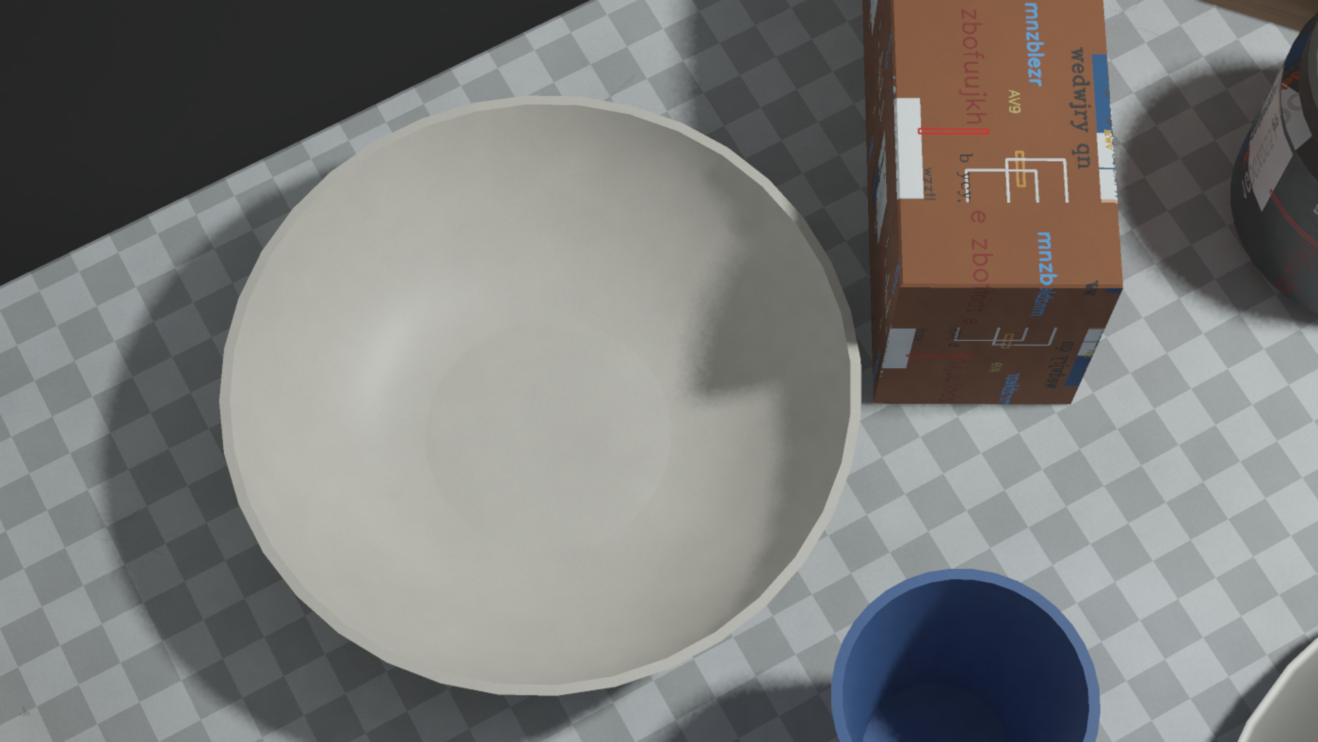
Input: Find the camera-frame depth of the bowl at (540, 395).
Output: about 0.742m
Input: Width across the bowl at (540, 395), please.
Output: about 0.187m
